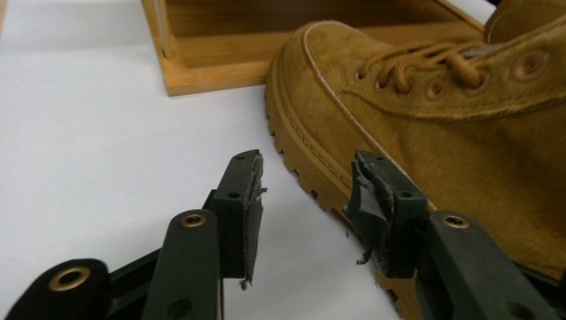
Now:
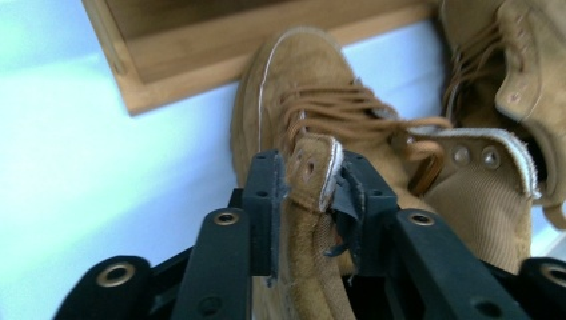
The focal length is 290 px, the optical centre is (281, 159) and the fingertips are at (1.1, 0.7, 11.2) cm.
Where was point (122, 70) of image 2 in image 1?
[169, 54]
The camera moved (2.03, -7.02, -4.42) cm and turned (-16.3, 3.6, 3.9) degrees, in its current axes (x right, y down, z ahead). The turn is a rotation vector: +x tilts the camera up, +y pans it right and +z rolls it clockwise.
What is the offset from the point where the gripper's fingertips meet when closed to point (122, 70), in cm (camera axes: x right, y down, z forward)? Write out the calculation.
Match in image 1: (169, 54)
Lens distortion: small
With the camera's turn undone = (169, 54) rotated by (16.3, -3.6, -3.9) degrees = (115, -48)
Shift in y = -48 - 70 = -118 px
Pixels from centre = -48 - 159 = -207 px
Depth = (focal length × move down - pixels from centre × move ahead) / shift = (290 × (-7.02) - (-207) × (-4.42)) / (-118) = (-2035.8 - 914.94) / (-118) = -2950.74 / (-118) = 25.0 cm
Right of the camera ≈ -13.8 cm
Down from the camera ≈ -7.8 cm
Offset = (right, down, depth) - fingertips = (-13.8, -7.8, 25.0) - (1.1, 0.7, 11.2) = (-14.9, -8.5, 13.8) cm
Between the fingers? no
